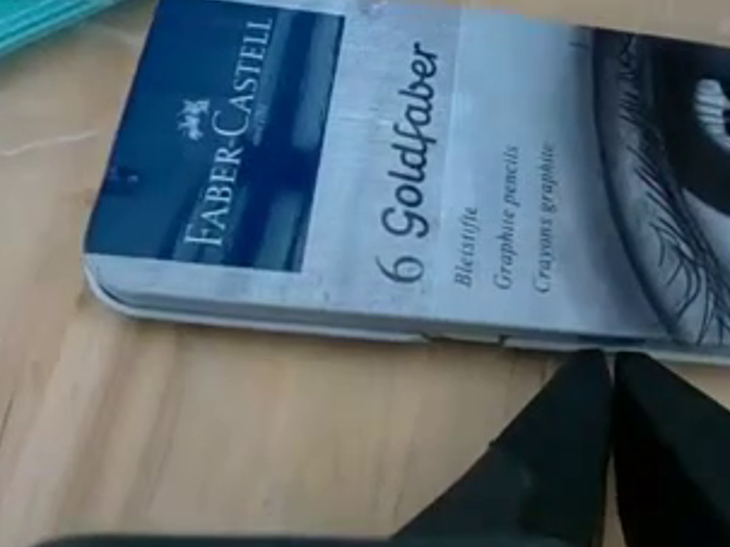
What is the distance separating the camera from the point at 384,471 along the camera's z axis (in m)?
0.113

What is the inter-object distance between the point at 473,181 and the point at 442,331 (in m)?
0.024

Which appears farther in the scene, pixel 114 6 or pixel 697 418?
pixel 114 6

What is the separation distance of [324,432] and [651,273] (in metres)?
0.053

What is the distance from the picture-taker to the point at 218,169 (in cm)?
12.0

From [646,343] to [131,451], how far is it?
0.241ft

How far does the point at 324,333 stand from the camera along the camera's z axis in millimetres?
115

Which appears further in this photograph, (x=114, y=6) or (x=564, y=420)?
(x=114, y=6)

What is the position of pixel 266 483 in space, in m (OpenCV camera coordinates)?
(-0.013, 0.029, 0.113)

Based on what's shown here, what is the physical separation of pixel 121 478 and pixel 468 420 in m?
0.048

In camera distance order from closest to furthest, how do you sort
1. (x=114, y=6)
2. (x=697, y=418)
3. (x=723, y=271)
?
(x=697, y=418) → (x=723, y=271) → (x=114, y=6)

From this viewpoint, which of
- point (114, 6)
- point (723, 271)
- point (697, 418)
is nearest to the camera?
point (697, 418)

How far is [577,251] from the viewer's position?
112 mm

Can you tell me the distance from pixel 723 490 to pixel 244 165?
8.3 cm

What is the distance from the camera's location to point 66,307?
0.412ft

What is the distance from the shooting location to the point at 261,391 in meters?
0.118

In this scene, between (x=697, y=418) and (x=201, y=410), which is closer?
(x=697, y=418)

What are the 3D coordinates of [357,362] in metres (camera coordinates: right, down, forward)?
(-0.001, 0.013, 0.119)

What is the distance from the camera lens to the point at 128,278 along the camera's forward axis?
0.374 ft

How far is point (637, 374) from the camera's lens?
92 mm

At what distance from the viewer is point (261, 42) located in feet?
0.429

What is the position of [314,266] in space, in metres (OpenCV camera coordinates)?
(-0.007, -0.001, 0.113)

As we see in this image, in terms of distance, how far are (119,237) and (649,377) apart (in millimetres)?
74
